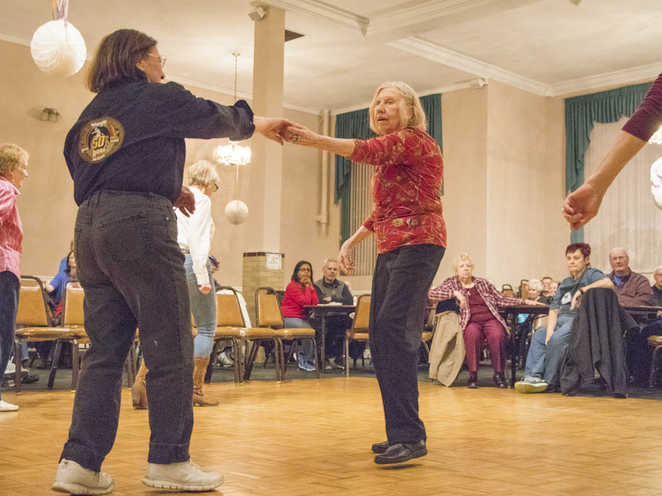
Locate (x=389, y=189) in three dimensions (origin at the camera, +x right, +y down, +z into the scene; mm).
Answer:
(210, -212, 2804)

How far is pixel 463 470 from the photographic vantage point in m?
2.52

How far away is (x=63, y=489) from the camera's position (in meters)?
2.03

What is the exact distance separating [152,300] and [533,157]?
10.6 meters

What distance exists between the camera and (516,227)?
11647 mm

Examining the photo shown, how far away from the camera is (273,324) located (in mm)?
6824

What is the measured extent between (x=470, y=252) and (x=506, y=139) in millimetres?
1773

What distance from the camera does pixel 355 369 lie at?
26.4ft

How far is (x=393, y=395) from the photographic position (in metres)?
2.67

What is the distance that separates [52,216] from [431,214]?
8.02 meters

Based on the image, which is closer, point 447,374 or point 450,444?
point 450,444

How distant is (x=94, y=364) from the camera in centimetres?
214

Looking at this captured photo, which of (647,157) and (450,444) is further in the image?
(647,157)

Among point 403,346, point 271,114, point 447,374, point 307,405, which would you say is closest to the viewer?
point 403,346

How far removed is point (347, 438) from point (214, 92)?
9264mm

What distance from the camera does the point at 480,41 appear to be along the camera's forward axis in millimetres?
10125

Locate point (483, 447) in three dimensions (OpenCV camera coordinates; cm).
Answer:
(59, 78, 302)

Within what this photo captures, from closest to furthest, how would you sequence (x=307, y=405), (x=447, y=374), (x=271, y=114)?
1. (x=307, y=405)
2. (x=447, y=374)
3. (x=271, y=114)

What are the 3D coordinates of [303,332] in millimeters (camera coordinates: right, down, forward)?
(-240, 738, 6744)

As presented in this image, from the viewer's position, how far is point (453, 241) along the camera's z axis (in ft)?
37.8

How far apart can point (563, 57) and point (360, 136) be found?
3.42 metres

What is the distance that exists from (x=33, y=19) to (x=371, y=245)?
610cm

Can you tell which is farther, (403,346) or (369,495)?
(403,346)
